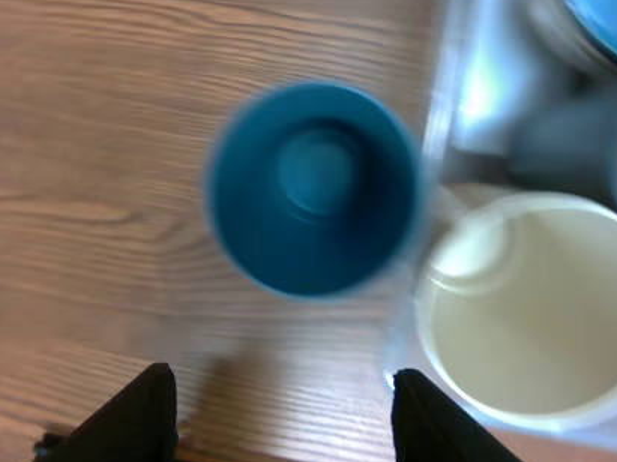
Give me the side offset to the grey-blue cup located at <314, 162>, measured from the fingertips.
Answer: Around 0.7 in right.
How far ahead of the fingertips is the grey-blue cup located at <314, 162>, measured along the gripper's pointing direction?
Answer: 10.5 in from the fingertips.
